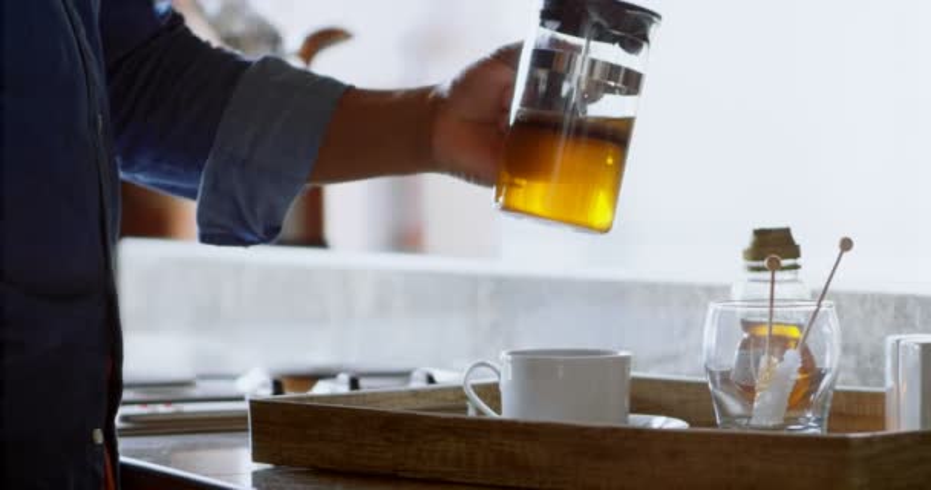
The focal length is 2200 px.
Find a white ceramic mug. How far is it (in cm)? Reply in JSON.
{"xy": [559, 385], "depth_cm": 149.8}
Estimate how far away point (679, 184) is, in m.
2.044
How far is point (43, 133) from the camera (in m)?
1.532
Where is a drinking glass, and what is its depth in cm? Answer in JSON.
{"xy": [754, 371], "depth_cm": 152.4}
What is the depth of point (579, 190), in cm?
145.8
